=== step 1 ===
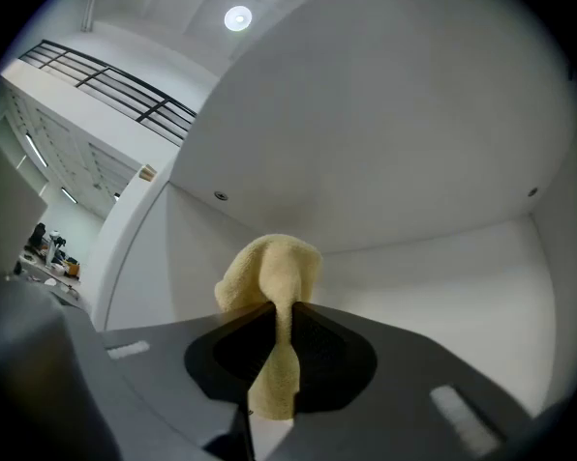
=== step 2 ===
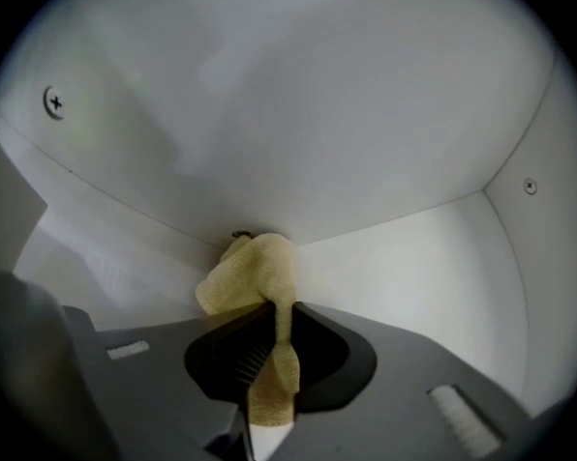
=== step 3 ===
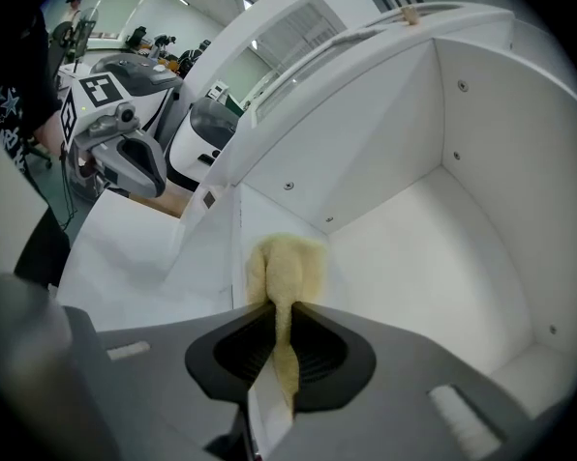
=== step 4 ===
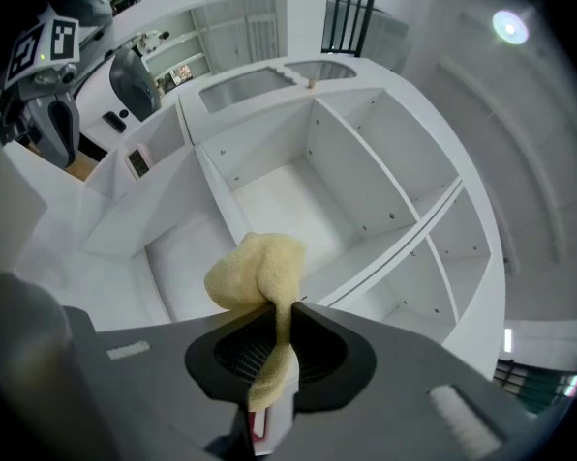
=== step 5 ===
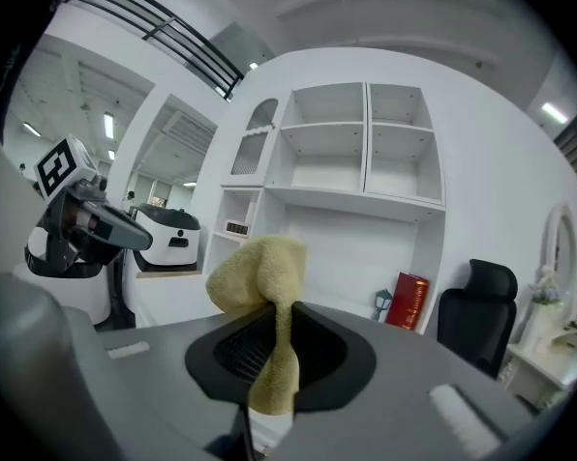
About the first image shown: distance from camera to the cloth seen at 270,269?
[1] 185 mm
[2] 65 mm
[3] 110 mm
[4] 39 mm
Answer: 3
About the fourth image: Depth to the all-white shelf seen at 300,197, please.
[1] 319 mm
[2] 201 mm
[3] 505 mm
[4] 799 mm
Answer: 3
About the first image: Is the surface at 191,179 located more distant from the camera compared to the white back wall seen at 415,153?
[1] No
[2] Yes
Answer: 2
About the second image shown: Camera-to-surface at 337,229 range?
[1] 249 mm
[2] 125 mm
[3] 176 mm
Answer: 2
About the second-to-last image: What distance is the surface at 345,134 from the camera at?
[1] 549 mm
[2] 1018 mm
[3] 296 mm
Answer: 3
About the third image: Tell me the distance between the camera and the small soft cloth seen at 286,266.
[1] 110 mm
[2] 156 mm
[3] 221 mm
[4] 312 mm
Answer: 1
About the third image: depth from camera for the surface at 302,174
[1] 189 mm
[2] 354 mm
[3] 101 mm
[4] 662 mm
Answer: 1
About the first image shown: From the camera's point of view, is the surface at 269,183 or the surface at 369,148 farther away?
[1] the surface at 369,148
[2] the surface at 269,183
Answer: 2
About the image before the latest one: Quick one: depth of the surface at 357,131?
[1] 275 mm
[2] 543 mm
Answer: 2
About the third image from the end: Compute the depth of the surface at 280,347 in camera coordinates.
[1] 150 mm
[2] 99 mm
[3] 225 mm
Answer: 2
